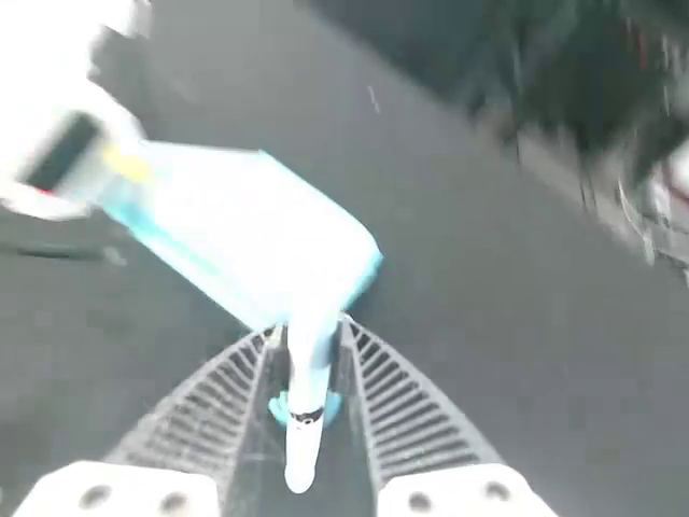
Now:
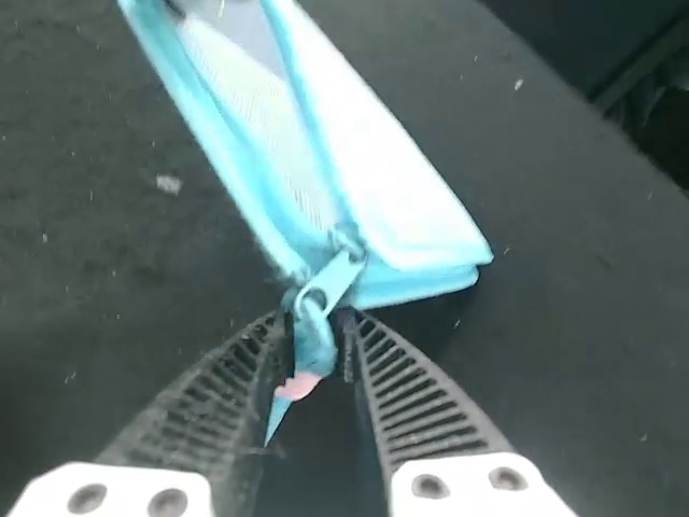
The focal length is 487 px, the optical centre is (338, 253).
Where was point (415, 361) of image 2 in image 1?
on the gripper
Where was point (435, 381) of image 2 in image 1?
on the gripper
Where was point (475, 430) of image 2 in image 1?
on the gripper
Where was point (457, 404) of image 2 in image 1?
on the gripper
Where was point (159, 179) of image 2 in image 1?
[111, 263]
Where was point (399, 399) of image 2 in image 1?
on the gripper
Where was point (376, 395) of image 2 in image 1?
on the gripper
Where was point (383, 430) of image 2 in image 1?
on the gripper
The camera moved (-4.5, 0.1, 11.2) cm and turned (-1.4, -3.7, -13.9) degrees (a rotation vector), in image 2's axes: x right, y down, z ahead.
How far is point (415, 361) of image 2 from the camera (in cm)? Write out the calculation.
Match in image 1: it moves with the camera, so can't triangulate
Estimated depth ≈ 11.0 cm
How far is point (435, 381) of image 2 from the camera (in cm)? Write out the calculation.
Match in image 1: it moves with the camera, so can't triangulate
Estimated depth ≈ 10.3 cm
